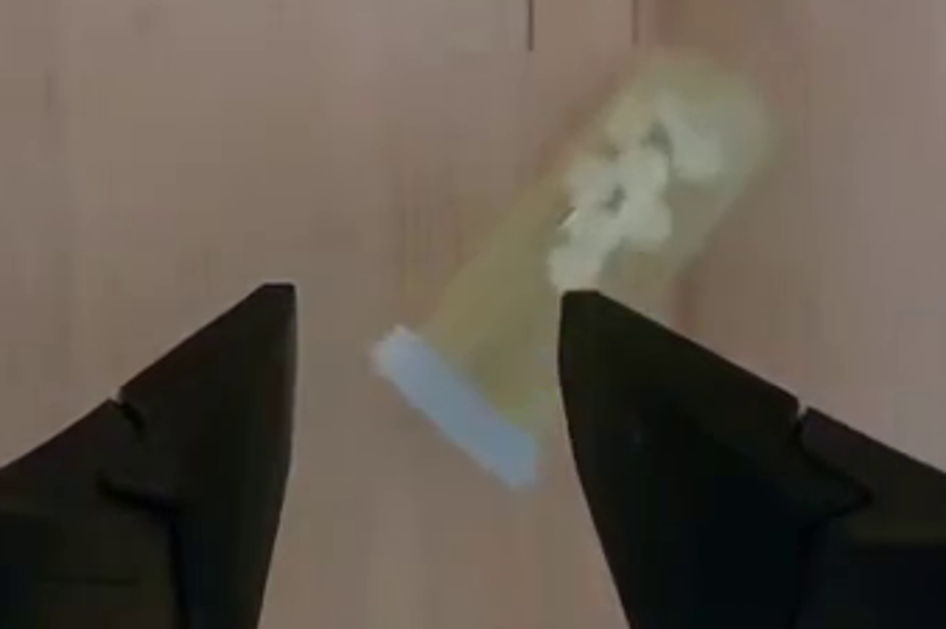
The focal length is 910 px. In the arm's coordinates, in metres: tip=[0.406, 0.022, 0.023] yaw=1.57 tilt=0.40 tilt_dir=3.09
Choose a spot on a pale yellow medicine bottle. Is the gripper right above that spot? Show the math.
Pale yellow medicine bottle: at (594, 255)
Going straight down, the gripper lands at: (425, 316)
Error right in the picture: about 0.026 m
Error up in the picture: about 0.009 m
Picture right, in the arm's axes = (cos(yaw), sin(yaw)) = (cos(1.57), sin(1.57)) = (0.001, 1.000)
Picture up, in the arm's axes = (-sin(yaw), cos(yaw)) = (-1.000, 0.001)
Move = error right * picture right + error up * picture up = 0.026 * (0.001, 1.000) + 0.009 * (-1.000, 0.001) = (-0.009, 0.026) m
Goal = tip + move = (0.406, 0.022) + (-0.009, 0.026) = (0.397, 0.048) m
Length of the move = sqrt((-0.009)^2 + 0.026^2) = 0.028 m
Lined up (within 0.02 m)? 0.028 >= 0.02, so no
